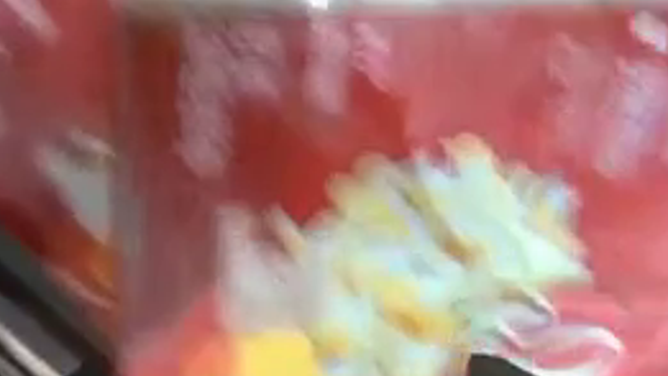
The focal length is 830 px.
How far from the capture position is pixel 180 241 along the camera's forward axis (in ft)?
0.480

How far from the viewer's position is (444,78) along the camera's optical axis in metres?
0.155

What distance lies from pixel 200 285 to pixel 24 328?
7.2 centimetres

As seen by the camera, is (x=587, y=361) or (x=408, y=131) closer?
(x=408, y=131)

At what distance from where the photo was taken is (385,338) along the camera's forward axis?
161mm

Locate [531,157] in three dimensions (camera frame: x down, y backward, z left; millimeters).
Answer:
(-5, -167, -37)

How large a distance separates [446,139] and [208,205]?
46 mm

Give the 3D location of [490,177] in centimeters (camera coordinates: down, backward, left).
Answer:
(-0.2, -16.4, -2.9)

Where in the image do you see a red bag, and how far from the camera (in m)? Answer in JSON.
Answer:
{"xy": [410, 300], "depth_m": 0.162}

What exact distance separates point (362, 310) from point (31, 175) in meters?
0.085

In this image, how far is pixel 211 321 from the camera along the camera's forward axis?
0.149 m

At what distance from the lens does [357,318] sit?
157 millimetres

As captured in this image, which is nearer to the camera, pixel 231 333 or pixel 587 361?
pixel 231 333

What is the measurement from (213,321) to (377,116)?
47 millimetres

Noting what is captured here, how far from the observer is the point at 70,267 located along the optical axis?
0.631ft

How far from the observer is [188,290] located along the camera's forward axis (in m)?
0.148

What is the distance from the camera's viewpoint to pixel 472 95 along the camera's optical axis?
158 mm
